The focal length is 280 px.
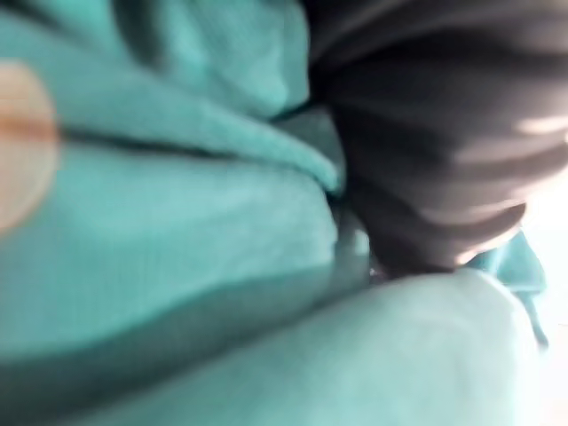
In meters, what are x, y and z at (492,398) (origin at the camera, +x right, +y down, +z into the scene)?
(0.051, 0.043, 0.070)

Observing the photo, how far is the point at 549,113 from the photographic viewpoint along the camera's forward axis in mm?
62

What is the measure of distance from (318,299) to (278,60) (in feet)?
0.198

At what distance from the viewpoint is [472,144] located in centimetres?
6.7

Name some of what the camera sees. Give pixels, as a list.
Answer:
- cloth (178, 231)

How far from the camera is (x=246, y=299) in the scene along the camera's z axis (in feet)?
0.200

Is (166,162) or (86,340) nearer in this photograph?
(86,340)

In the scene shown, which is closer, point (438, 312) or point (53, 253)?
point (53, 253)

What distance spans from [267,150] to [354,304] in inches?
1.72

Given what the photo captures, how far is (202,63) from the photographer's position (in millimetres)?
61

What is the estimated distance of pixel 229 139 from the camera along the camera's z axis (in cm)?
6.3

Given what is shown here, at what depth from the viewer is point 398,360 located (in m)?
0.064

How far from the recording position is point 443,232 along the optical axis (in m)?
0.086

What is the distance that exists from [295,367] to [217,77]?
0.213 ft

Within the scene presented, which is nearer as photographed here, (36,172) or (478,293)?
(36,172)

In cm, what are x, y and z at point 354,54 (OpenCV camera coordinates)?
(1.6, -4.4, 7.1)

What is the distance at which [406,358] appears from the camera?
0.214ft

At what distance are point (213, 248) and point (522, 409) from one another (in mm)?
89
